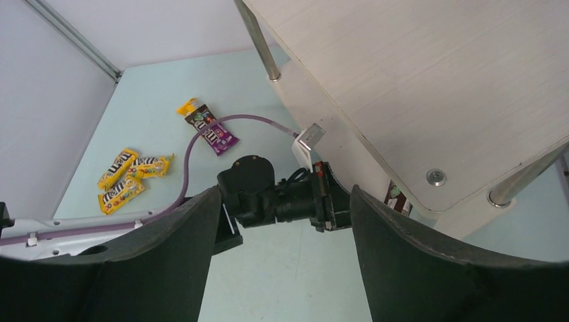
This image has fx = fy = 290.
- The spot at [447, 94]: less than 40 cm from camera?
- Yes.
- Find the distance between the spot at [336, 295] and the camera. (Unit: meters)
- Estimated at 0.487 m.
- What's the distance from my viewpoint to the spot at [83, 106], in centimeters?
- Around 92.2 cm.
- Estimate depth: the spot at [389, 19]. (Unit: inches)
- About 10.3 in from the camera.
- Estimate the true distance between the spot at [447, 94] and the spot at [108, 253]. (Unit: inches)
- Looks like 8.9 in.
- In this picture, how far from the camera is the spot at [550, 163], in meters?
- Approximately 0.306 m.
